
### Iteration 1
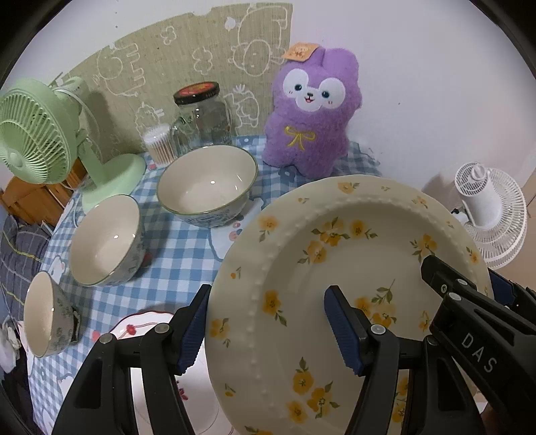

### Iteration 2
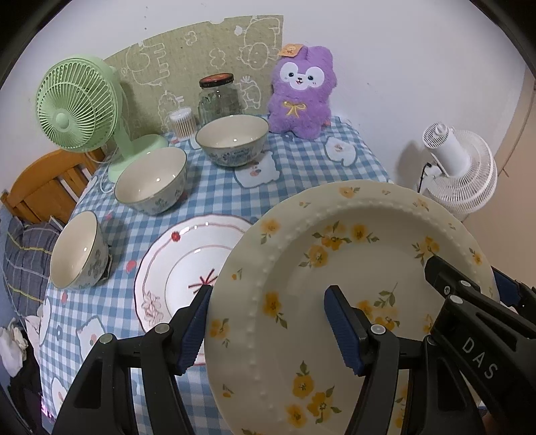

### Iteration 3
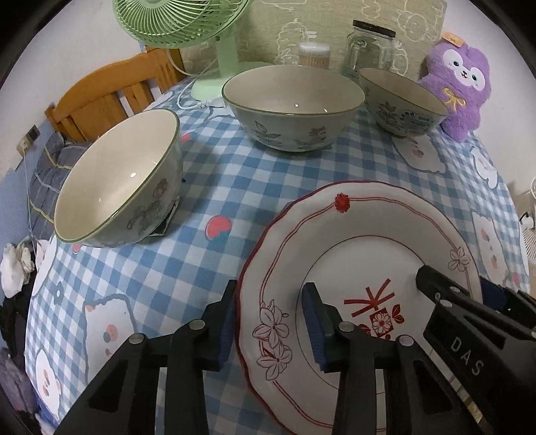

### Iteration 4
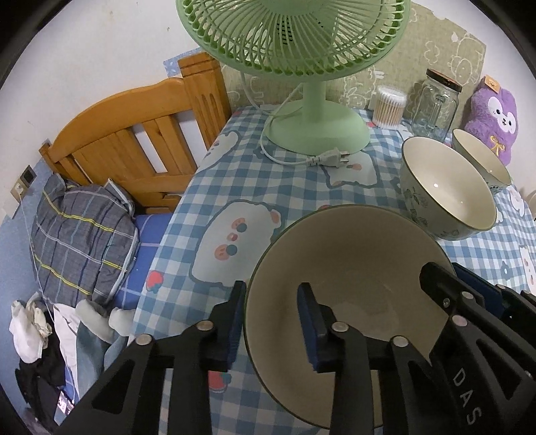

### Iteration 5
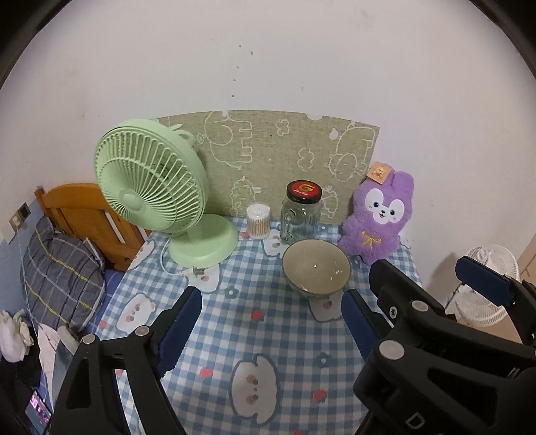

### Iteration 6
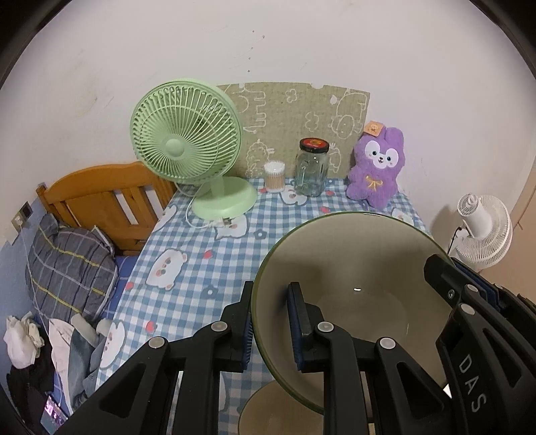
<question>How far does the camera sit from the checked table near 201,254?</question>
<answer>Around 0.40 m</answer>
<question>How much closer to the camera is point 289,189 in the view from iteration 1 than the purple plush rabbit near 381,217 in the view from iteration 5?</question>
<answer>0.07 m</answer>
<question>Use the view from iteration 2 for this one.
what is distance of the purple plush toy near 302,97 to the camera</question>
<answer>Around 0.34 m</answer>
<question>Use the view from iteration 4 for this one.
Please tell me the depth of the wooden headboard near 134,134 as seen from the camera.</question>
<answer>Around 0.44 m</answer>
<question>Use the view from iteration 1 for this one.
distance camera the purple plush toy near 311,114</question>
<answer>Around 0.24 m</answer>
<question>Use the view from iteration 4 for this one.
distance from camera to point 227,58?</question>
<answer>Around 0.15 m</answer>
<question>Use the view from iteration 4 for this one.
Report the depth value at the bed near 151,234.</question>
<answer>Around 0.59 m</answer>
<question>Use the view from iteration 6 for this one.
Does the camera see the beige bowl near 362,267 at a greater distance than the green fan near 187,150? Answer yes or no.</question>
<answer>No</answer>
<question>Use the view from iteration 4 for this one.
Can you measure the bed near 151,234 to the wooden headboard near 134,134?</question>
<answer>Around 0.32 m</answer>
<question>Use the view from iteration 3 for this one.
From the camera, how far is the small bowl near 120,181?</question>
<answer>Around 0.15 m</answer>
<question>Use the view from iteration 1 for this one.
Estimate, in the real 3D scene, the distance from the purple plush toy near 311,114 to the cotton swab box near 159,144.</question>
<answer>Around 0.26 m</answer>
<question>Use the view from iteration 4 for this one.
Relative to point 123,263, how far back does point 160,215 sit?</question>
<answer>Around 0.12 m</answer>
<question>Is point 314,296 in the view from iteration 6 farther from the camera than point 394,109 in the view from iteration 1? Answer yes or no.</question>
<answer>No</answer>
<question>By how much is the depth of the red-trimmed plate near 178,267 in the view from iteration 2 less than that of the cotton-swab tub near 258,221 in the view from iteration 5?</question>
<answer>0.21 m</answer>
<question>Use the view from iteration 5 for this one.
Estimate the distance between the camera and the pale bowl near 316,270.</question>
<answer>Around 0.39 m</answer>
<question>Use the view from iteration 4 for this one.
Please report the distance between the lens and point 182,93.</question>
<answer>Around 0.32 m</answer>
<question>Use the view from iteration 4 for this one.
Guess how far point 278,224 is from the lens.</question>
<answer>Around 0.20 m</answer>
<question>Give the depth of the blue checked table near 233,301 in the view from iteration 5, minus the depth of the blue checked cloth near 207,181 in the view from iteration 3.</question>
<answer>0.19 m</answer>
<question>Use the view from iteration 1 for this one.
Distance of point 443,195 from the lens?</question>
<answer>Around 0.51 m</answer>
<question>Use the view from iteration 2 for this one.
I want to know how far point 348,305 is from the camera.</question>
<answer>Around 0.09 m</answer>
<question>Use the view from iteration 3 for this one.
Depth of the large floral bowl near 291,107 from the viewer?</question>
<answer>Around 0.19 m</answer>
